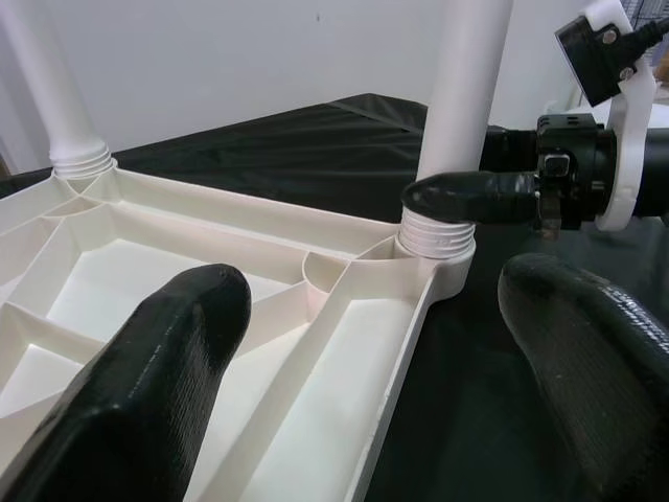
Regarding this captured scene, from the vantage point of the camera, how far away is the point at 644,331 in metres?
0.07

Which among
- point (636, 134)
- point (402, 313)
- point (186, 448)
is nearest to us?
point (186, 448)

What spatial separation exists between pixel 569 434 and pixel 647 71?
20.4 centimetres

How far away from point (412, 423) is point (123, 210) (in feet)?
0.95

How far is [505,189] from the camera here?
0.778 ft

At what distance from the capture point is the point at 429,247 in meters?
0.28

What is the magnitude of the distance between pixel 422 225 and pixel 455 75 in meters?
0.09

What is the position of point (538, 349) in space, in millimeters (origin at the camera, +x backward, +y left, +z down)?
(-87, -40, 20)

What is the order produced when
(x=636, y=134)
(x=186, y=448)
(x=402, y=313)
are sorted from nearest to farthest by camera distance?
(x=186, y=448) < (x=636, y=134) < (x=402, y=313)

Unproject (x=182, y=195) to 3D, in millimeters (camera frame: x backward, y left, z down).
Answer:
(-381, 139, -49)

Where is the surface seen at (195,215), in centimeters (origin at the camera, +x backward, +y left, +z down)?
(-38.1, 12.7, -3.1)

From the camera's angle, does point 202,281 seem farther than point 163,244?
No

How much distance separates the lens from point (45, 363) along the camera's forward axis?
10.08 inches

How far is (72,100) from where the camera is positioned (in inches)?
14.86

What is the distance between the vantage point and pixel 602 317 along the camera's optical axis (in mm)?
70

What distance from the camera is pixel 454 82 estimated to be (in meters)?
0.24

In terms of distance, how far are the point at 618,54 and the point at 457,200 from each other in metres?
0.10

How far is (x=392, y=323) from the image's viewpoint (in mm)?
278

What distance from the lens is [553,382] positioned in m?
0.08

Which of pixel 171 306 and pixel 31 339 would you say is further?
pixel 31 339

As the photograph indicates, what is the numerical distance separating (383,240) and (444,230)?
0.05 m

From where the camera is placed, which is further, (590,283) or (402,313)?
(402,313)

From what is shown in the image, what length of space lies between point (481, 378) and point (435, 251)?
8.4 centimetres
